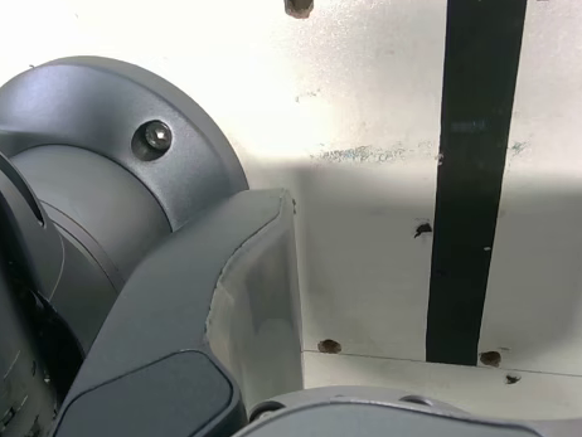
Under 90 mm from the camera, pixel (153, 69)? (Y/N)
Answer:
N
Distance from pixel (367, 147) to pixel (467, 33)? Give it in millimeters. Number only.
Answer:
44
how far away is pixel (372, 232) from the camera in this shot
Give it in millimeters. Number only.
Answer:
176
